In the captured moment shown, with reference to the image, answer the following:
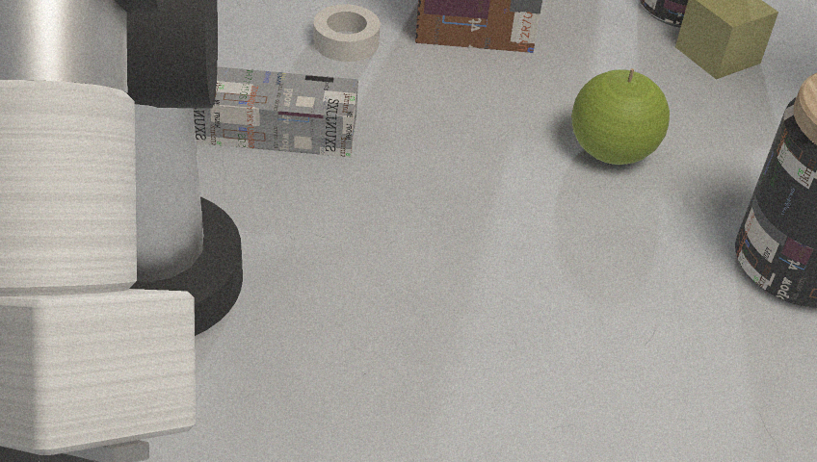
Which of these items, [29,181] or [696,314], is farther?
[696,314]

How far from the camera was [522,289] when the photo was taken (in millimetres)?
718

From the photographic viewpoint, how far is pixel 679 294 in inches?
28.52

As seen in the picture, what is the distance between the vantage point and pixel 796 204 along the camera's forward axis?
675mm

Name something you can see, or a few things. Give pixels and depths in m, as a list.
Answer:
- block (725, 34): 0.874 m

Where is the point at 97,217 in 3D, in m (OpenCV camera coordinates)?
(-0.104, -0.005, 0.372)

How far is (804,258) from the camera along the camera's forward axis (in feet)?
2.268

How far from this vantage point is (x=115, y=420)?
353 mm

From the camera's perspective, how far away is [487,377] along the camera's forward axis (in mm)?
664

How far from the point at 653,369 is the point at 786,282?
11.0 cm

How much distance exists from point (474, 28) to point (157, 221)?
368 millimetres

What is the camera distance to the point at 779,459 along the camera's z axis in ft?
2.085

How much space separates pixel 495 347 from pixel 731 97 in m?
0.337

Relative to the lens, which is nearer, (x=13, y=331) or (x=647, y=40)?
(x=13, y=331)

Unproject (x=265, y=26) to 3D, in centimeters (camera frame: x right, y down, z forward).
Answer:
(-11.7, -16.7, 91.0)

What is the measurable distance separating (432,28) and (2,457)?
0.579 meters

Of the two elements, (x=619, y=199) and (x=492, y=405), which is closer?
(x=492, y=405)

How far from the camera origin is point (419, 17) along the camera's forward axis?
89.0 centimetres
